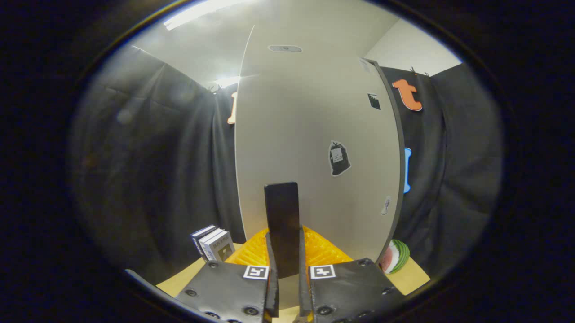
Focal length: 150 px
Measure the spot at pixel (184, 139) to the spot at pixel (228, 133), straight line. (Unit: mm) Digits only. 309
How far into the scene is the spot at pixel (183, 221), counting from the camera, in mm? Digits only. 578
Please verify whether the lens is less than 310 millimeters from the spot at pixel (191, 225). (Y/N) N
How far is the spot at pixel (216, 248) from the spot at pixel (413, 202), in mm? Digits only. 1083
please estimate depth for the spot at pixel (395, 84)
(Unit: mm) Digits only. 593
